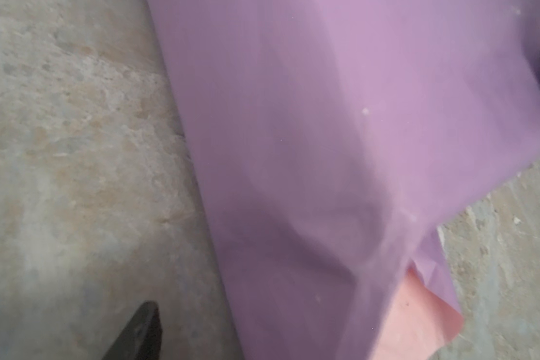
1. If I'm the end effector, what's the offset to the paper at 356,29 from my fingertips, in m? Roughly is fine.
0.03 m right, then 0.08 m up, then 0.01 m forward.
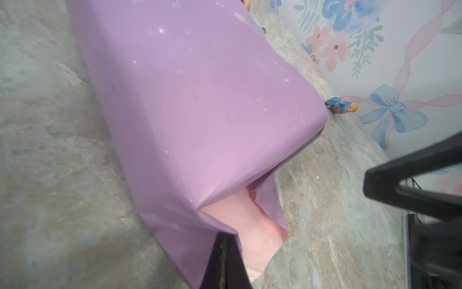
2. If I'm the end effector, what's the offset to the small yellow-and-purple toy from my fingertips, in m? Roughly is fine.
0.27 m right, then 0.00 m up, then 0.31 m forward.
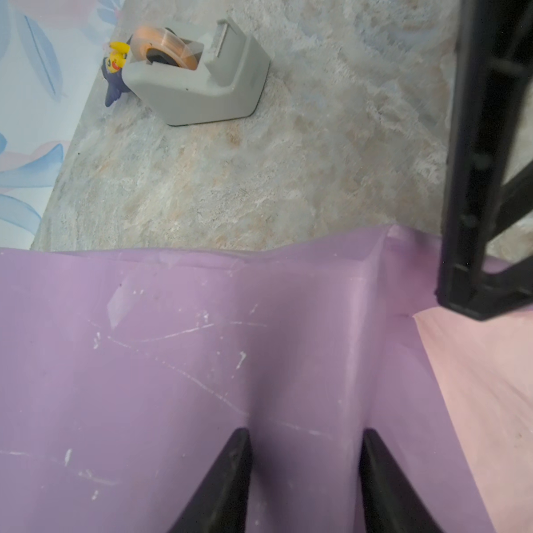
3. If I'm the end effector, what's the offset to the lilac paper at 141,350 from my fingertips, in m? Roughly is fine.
0.07 m left, then 0.01 m up, then 0.04 m forward.
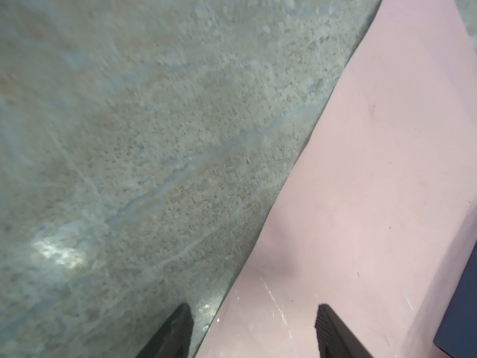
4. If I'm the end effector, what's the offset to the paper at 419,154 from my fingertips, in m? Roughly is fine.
0.11 m right, then 0.04 m up, then 0.08 m forward.
